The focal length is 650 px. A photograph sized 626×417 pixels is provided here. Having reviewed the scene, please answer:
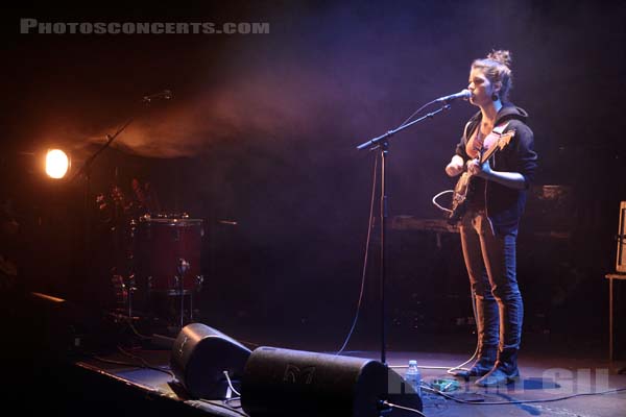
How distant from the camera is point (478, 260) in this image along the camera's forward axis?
13.9 feet

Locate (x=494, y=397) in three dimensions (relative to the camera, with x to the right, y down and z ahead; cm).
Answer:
(105, 110, 377)

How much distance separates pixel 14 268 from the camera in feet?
23.5

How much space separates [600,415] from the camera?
135 inches

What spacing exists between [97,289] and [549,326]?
4.75 m

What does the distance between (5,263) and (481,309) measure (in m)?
5.30

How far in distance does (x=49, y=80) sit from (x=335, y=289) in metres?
4.28

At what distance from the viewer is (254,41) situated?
24.0 ft

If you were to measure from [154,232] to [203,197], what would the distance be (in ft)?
7.94

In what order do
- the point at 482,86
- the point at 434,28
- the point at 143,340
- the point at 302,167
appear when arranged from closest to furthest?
1. the point at 482,86
2. the point at 143,340
3. the point at 434,28
4. the point at 302,167

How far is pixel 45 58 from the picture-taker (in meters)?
7.57

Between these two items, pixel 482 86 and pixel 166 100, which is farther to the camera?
pixel 166 100

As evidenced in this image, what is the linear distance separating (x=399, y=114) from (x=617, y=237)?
3271 mm

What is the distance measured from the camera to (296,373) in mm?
2951

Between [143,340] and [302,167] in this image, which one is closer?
[143,340]

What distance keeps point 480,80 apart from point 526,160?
1.88 feet

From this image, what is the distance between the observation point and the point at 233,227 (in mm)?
8523

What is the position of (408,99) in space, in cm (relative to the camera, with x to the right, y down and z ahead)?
(110, -125, 748)

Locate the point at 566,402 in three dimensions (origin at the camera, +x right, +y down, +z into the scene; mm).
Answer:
(1424, 1095, 3660)

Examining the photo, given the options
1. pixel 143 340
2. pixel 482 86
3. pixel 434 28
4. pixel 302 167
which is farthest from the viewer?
pixel 302 167

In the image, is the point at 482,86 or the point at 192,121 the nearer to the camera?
the point at 482,86

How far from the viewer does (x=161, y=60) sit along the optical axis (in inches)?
296

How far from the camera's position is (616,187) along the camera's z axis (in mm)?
7586
